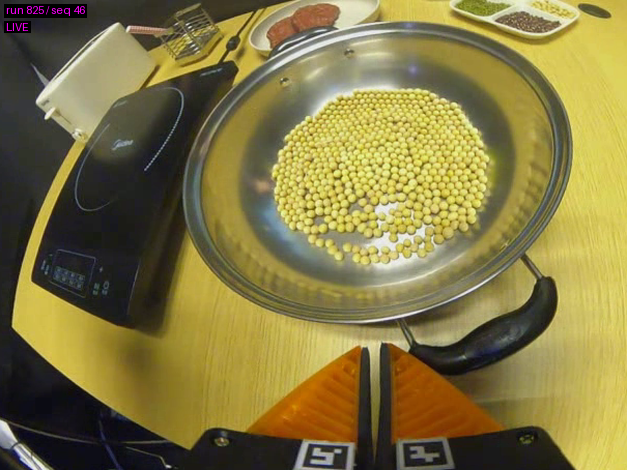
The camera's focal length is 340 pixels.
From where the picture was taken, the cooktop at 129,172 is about 32 cm away.
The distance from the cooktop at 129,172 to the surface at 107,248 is 10 cm.
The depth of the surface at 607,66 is 21 cm.
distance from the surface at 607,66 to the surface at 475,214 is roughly 29 cm
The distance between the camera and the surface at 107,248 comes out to 28 cm.
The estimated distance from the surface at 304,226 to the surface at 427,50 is 19 cm.
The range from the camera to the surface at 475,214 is 20 cm.
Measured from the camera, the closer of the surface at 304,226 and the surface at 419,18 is the surface at 304,226.
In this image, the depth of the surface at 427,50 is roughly 22 cm.
